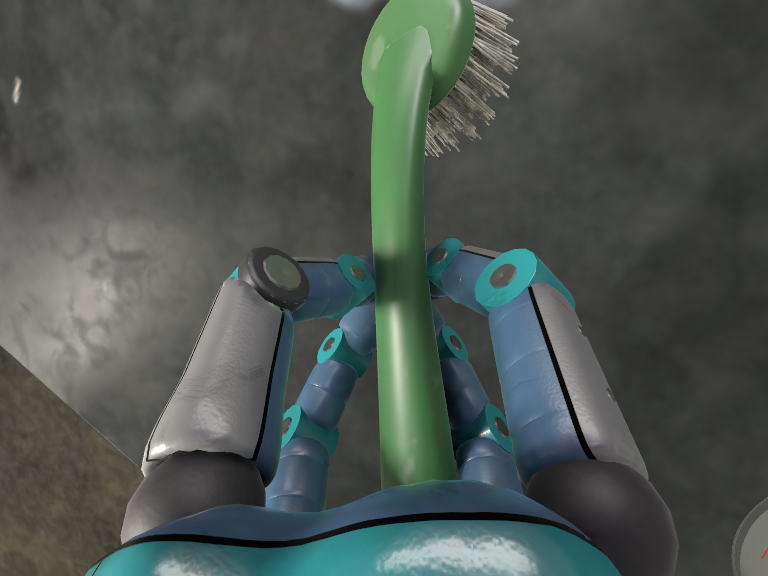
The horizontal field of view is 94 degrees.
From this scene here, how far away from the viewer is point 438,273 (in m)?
0.10

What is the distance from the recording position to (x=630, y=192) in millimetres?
193

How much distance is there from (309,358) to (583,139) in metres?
0.21

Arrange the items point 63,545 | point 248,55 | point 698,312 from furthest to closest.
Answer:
1. point 63,545
2. point 248,55
3. point 698,312

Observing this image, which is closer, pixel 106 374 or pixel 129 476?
pixel 106 374

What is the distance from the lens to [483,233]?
0.692ft

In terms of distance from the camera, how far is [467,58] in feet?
0.35

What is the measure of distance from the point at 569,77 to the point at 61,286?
37.4cm

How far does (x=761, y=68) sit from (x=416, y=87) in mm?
195

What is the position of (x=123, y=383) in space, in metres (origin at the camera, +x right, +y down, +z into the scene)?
(-0.201, 0.074, 0.278)

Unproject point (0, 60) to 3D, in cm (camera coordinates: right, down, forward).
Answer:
(-27.9, -16.5, 26.2)

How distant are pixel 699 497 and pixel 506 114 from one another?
243mm

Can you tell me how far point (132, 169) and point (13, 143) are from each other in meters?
0.10

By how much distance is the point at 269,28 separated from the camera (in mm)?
220

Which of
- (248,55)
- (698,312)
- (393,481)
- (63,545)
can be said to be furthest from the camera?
(63,545)

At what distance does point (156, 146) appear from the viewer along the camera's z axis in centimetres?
24.6

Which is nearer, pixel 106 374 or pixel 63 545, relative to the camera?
pixel 106 374

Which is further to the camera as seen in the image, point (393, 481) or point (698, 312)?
point (698, 312)

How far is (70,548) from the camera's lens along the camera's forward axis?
4.841 ft

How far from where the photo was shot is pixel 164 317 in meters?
0.26

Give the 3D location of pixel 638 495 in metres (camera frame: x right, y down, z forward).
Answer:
(0.028, 0.023, 0.040)

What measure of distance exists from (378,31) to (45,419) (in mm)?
1942

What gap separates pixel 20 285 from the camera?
286 millimetres
